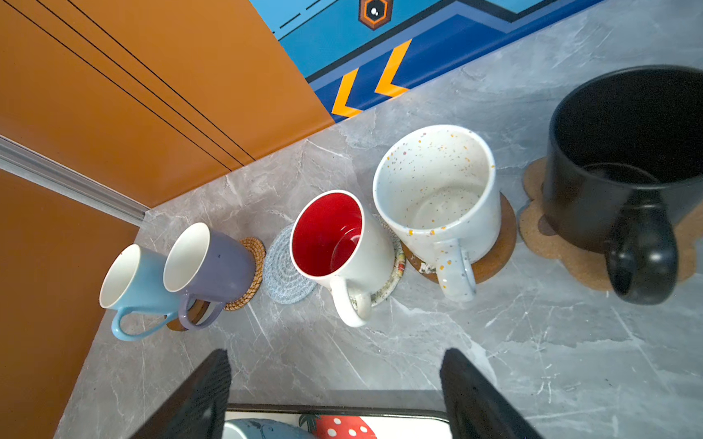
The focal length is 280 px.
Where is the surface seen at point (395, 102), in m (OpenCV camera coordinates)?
(0.066, -0.169, 0.418)

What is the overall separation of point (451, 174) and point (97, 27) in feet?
1.641

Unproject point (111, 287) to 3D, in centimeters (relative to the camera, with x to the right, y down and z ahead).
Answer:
(-34.4, 9.1, 38.3)

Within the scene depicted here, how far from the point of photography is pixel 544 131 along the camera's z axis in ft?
0.957

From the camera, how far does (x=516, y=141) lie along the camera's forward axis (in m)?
0.302

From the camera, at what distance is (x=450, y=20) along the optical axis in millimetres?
359

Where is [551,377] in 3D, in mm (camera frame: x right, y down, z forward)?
(147, 108, 216)

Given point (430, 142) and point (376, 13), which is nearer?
point (430, 142)

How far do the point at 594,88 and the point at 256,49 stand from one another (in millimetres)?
390

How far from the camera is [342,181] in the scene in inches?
15.86

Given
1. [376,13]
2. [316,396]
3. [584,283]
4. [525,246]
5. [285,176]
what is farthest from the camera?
[285,176]

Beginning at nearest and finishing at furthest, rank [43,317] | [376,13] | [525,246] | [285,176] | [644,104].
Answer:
[644,104], [525,246], [376,13], [285,176], [43,317]

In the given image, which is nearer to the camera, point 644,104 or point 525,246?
point 644,104

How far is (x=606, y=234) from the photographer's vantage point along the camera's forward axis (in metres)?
0.198

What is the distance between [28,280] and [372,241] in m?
0.721

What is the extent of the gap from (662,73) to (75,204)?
3.116ft

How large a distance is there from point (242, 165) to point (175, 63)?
8.92 inches

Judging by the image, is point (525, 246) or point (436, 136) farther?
point (525, 246)

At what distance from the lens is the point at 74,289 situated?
580mm

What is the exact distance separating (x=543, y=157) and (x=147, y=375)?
23.98 inches

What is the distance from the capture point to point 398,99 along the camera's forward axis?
1.366 feet

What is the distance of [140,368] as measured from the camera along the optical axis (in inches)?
17.71

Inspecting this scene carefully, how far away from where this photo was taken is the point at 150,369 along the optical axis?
435 mm
